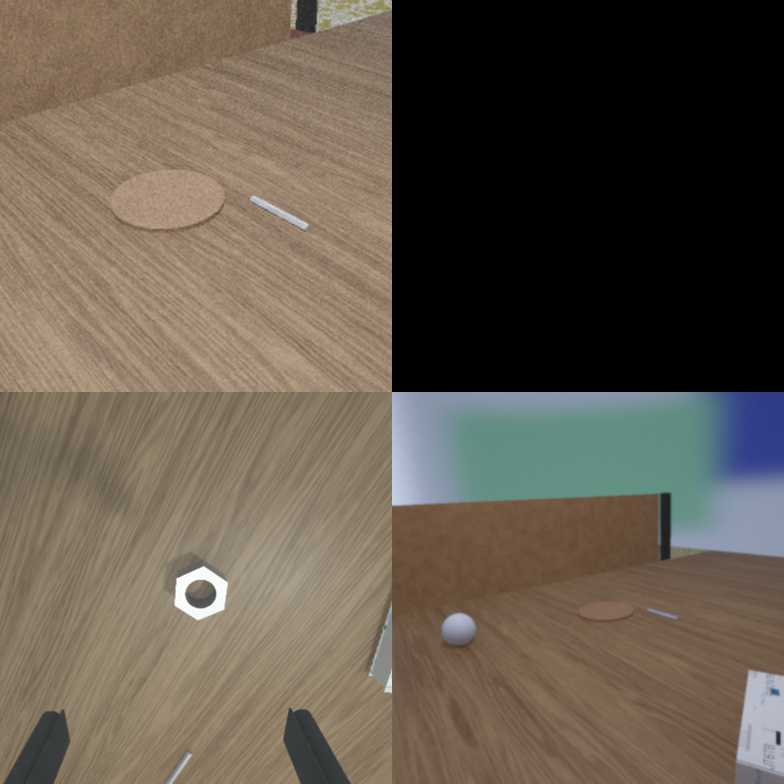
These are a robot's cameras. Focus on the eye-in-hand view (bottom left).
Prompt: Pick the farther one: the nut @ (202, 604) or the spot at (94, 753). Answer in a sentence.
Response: Out of the nut @ (202, 604) and the spot at (94, 753), the one further from the camera is the spot at (94, 753).

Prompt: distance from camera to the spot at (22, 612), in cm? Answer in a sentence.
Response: The spot at (22, 612) appears at a camera distance of 24.2 centimeters.

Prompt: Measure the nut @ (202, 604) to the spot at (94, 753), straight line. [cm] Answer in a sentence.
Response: The Euclidean distance from the nut @ (202, 604) to the spot at (94, 753) measures 21.5 centimeters.

